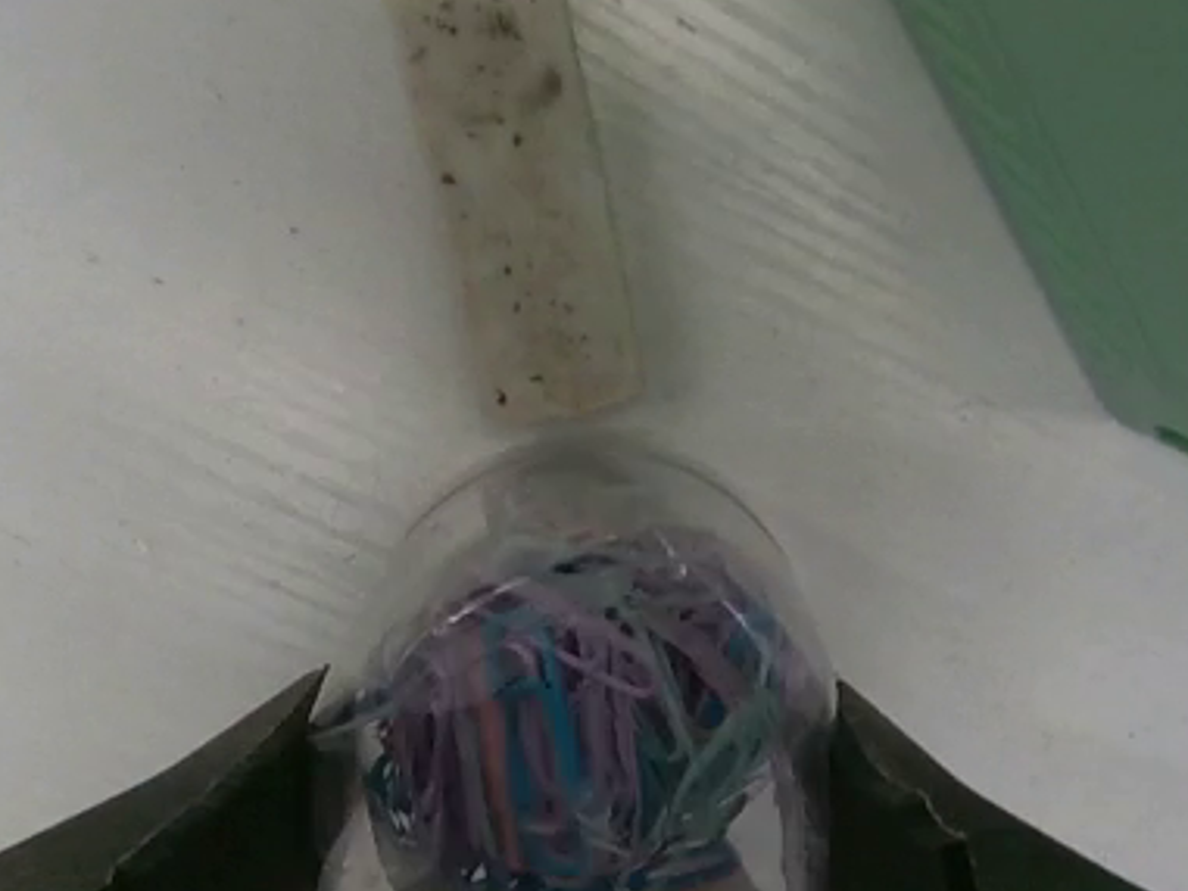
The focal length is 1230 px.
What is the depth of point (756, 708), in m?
0.124
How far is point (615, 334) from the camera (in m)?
0.149
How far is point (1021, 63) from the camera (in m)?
0.122
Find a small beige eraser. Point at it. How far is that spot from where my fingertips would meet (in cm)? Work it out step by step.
Where the fingertips would meet: at (579, 705), depth ≈ 14.9 cm
Small beige eraser: at (512, 179), depth ≈ 14.4 cm
Forward = object depth - fingertip depth = 14.4 - 14.9 = -0.5 cm
Right of the fingertips ≈ -0.8 cm
Down from the fingertips ≈ -6.3 cm
Straight-line distance = √(forward² + right² + down²) = √((-0.5)² + (-0.8)² + (-6.3)²) = 6.4 cm
